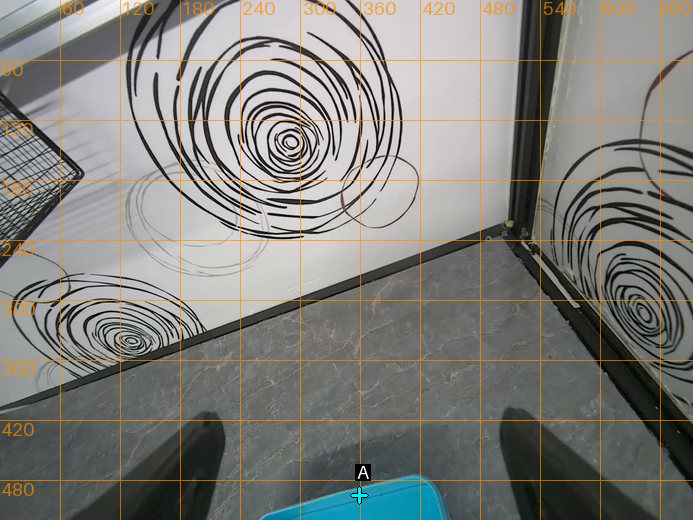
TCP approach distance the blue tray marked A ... 85 mm
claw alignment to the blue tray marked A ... right by 1 mm / down by 216 mm
